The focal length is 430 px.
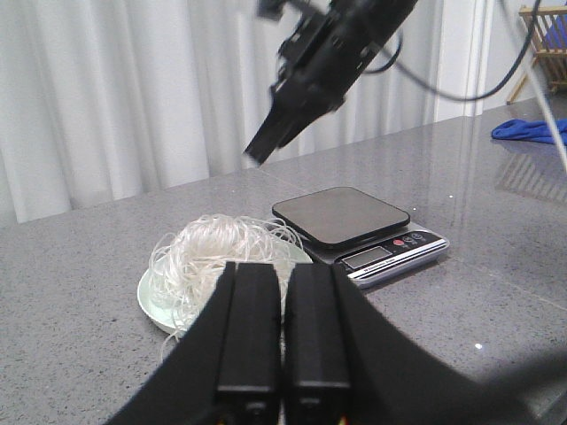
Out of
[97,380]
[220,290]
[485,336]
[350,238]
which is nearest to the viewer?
[220,290]

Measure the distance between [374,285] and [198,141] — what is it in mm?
475

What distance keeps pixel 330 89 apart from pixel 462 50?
0.921m

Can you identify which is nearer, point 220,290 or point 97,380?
point 220,290

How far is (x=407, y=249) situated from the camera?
0.490 meters

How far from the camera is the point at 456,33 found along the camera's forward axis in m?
1.125

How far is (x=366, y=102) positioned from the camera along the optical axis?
3.437 ft

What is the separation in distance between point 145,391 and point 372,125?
106.0 centimetres

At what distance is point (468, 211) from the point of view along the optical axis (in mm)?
633

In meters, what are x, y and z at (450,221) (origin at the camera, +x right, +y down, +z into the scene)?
(0.230, 0.040, 0.604)

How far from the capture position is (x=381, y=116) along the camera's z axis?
1.086 meters

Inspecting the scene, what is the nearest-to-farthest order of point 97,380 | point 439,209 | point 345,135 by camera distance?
1. point 97,380
2. point 439,209
3. point 345,135

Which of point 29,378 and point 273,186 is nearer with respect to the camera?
point 29,378

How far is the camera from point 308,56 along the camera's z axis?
37.7 centimetres

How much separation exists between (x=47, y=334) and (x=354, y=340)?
0.427m

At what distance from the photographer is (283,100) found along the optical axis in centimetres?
38.8

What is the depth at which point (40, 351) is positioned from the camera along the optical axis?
393mm

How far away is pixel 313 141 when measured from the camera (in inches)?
38.14

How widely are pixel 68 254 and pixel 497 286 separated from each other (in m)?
0.516

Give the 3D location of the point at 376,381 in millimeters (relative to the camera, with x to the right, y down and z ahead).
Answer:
(14, 29, 67)

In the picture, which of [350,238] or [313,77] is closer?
[313,77]

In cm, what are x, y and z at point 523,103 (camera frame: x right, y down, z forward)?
(73.2, -27.5, 134.3)

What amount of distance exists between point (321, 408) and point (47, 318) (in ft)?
1.471
